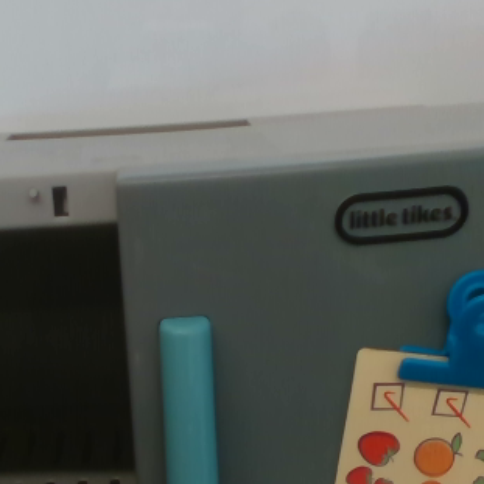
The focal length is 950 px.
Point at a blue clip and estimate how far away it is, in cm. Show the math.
Pixel: (483, 307)
Endpoints: (464, 385), (476, 270)
Span in pixels = sqrt((476 - 464)^2 + (385 - 270)^2) = 116 px
True span ≈ 3.9 cm
Distance = focal length * true span / span in pixels = 950 * 3.9 / 116 = 31.9 cm
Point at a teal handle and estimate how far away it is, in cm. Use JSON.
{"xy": [185, 336], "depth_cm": 31.7}
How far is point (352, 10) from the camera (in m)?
0.524
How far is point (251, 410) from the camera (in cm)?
33.5
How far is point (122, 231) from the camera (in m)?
0.319
